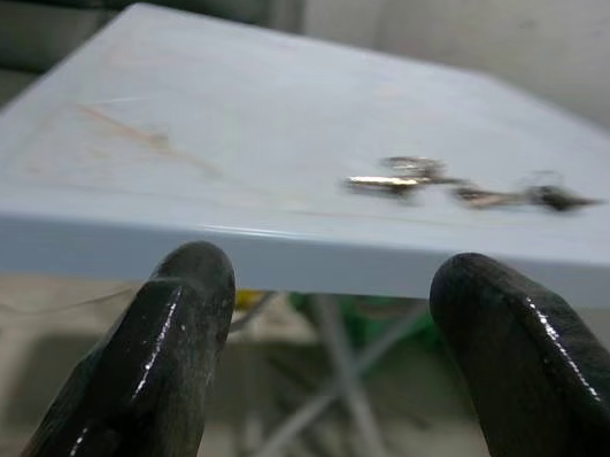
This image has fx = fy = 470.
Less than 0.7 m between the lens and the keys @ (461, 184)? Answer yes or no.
Yes.
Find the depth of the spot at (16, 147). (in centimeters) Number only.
28.9
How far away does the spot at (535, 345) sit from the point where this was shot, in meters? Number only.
0.068
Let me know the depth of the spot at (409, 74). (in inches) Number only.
33.8
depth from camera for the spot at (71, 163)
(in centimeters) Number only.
28.6
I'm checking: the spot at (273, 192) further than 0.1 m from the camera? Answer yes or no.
Yes.
